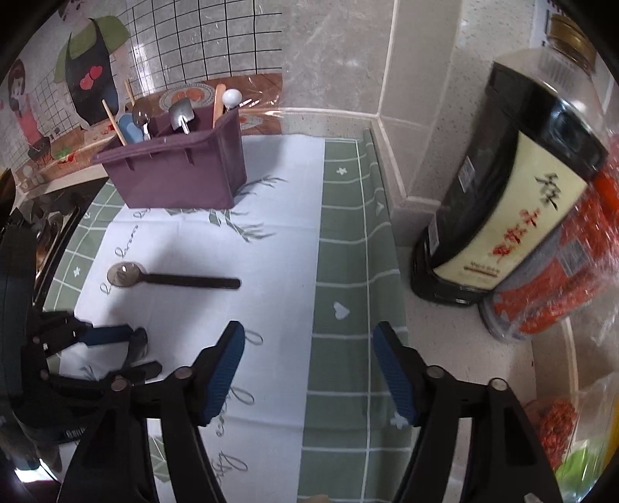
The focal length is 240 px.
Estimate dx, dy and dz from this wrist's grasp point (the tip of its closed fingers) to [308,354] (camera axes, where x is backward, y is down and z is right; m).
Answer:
(-0.052, 0.037, -0.001)

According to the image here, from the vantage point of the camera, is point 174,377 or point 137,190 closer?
point 174,377

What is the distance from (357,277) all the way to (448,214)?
9.9 centimetres

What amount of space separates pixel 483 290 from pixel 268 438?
21.7 centimetres

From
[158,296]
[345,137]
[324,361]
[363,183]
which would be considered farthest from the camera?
[345,137]

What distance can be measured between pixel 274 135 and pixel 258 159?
0.062 m

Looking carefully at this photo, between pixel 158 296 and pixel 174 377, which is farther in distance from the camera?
pixel 158 296

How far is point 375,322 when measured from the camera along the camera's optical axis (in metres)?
0.182

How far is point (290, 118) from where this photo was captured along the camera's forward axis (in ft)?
1.044

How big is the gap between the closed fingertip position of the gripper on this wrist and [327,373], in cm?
6.7

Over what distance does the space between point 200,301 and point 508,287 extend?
0.922ft

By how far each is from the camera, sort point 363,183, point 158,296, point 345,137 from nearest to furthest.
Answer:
point 158,296 → point 363,183 → point 345,137

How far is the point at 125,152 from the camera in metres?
0.176

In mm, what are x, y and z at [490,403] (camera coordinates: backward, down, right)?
(-51, 47, 60)

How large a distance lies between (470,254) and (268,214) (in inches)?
8.00

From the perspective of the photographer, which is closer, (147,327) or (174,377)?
(174,377)

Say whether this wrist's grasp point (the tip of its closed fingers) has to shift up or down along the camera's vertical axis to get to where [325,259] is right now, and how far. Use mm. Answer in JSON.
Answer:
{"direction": "up", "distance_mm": 40}

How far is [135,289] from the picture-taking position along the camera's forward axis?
0.206 meters

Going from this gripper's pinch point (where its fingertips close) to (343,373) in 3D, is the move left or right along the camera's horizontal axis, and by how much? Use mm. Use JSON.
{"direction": "right", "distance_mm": 26}

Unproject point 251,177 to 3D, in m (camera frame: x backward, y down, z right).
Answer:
(-0.297, -0.114, -0.077)

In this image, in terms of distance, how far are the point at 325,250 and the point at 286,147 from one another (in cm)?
19.4

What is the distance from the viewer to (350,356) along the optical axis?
179 mm

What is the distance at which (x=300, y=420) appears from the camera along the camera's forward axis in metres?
0.151

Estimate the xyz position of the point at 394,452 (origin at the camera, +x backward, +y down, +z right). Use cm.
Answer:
(-12.4, 13.7, 6.2)

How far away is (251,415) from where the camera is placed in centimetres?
15.2

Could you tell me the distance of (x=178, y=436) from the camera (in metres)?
0.044

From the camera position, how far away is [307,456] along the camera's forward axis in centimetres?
13.4
